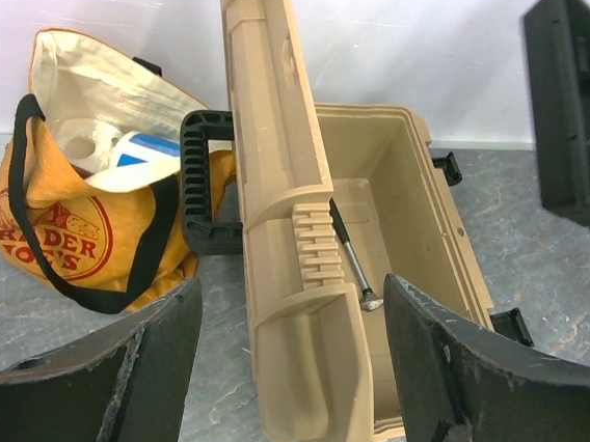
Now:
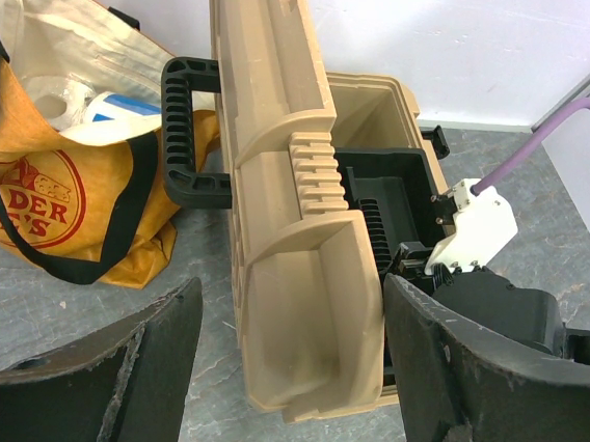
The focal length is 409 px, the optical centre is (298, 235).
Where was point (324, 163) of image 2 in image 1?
[323, 233]
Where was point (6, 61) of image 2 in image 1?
[42, 120]
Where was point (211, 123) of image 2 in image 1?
[228, 162]
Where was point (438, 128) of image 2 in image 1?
[451, 155]
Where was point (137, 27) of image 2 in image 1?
[159, 73]
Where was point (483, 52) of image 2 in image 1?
[496, 75]
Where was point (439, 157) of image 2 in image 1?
[452, 183]
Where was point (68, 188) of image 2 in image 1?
[96, 226]
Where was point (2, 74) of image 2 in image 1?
[39, 132]
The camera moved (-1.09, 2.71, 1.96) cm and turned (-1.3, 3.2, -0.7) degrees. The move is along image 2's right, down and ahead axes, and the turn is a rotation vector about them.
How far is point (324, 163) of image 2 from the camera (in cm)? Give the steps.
In image 1: (323, 233)
Lens distortion: small
Corrected for the turn = (323, 233) rotated by (1.3, -3.2, 0.7) degrees = (300, 224)
Parallax in y = 224 - 163 = 61 px
Pixels from centre = 224 - 235 = -11 px
Depth = (focal length × move down - pixels from centre × move ahead) / parallax = (409 × 2.71 - (-11) × 1.96) / 61 = (1108.39 - (-21.56)) / 61 = 1129.95 / 61 = 18.5 cm
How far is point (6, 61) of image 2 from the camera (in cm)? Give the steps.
In image 1: (42, 120)
Lens distortion: small
Corrected for the turn = (42, 120) rotated by (1.3, -3.2, 0.7) degrees = (9, 102)
Parallax in y = 102 - 61 = 41 px
Pixels from centre = 102 - 235 = -133 px
Depth = (focal length × move down - pixels from centre × move ahead) / parallax = (409 × 2.71 - (-133) × 1.96) / 41 = (1108.39 - (-260.68)) / 41 = 1369.07 / 41 = 33.4 cm
